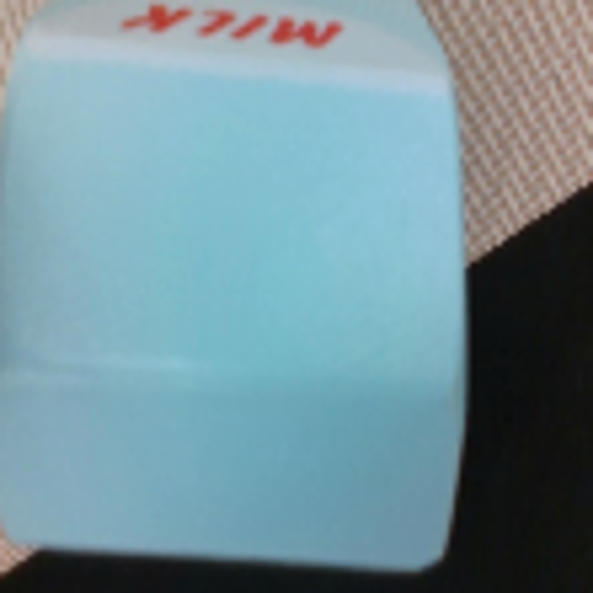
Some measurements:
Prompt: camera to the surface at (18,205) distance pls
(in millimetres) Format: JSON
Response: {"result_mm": 68}

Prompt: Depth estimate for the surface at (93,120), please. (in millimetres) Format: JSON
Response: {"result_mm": 69}

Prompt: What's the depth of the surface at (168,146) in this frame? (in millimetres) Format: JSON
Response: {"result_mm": 70}

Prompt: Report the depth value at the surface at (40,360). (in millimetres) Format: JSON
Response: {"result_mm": 68}

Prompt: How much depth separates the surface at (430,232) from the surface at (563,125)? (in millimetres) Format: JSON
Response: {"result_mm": 49}

